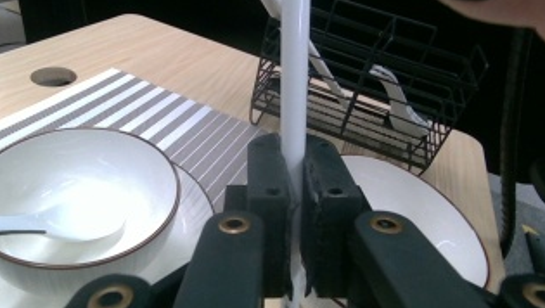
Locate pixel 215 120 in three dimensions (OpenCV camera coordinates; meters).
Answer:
(-0.067, -0.039, 0.434)

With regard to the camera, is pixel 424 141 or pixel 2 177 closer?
pixel 2 177

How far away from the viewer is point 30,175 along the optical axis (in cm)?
23.4

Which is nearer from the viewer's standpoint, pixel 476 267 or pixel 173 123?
pixel 476 267

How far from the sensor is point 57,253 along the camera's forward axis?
21.5 cm

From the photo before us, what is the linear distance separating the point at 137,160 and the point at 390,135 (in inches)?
12.07

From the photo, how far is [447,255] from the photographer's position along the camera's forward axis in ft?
0.83

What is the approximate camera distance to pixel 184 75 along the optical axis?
500 millimetres

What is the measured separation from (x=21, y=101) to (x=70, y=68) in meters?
0.09

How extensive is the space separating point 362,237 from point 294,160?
31mm

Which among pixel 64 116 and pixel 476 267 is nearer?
pixel 476 267

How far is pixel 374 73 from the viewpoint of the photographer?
0.36 meters

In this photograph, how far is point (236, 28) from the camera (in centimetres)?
117.7

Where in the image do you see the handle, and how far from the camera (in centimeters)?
(296, 64), 9.0 centimeters

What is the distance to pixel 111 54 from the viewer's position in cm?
50.1

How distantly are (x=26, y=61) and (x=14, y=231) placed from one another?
0.34m

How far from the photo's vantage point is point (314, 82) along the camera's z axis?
511 mm

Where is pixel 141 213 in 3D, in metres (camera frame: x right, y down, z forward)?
(-0.090, 0.041, 0.253)
